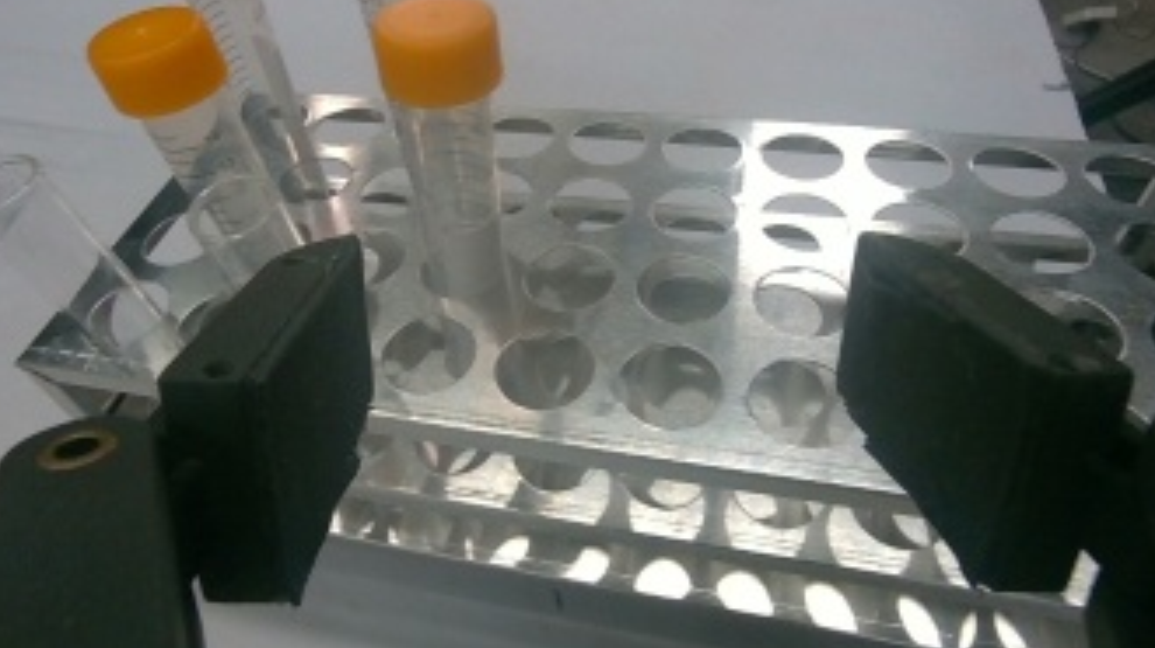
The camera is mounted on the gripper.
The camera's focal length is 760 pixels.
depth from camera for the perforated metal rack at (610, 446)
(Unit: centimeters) 12.9 centimeters
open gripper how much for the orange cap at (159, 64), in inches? 0.8 inches
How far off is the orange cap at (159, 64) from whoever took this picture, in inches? 5.0 inches
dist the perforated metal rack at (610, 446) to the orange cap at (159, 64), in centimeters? 10.0 centimeters
